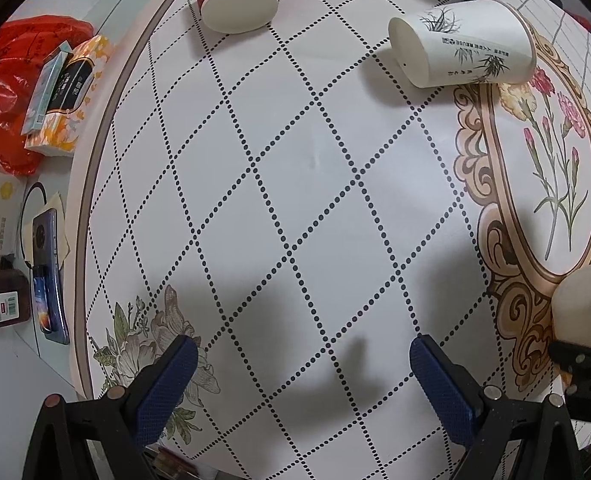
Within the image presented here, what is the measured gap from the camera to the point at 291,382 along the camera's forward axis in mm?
159

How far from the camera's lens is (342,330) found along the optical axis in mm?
155

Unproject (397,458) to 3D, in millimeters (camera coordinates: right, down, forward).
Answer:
(81, 172, 142)

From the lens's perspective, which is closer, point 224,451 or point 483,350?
point 483,350

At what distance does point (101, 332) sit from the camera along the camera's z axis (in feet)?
0.630

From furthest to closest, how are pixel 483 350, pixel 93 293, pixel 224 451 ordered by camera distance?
pixel 93 293 > pixel 224 451 > pixel 483 350

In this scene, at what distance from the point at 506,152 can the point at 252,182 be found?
187mm

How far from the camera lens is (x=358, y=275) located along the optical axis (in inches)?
6.10

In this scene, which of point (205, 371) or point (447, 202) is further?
point (205, 371)

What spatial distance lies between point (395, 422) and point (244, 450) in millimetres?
125

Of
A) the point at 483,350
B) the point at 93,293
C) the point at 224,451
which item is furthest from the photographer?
the point at 93,293

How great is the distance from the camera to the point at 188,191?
17.7cm

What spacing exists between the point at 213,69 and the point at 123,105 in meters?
0.104

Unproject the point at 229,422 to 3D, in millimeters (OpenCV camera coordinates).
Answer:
(-54, 143, 166)

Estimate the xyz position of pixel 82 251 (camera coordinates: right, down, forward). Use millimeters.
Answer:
(-213, 6, 198)

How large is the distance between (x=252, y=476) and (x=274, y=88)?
321 mm

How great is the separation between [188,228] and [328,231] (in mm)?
98

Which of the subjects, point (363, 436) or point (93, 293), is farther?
point (93, 293)

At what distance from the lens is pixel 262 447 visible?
0.160m

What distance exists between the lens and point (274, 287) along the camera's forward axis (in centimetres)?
16.3

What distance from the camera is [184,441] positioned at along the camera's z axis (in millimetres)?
172

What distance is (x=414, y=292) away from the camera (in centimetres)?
14.9

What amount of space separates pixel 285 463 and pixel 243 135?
0.256 meters
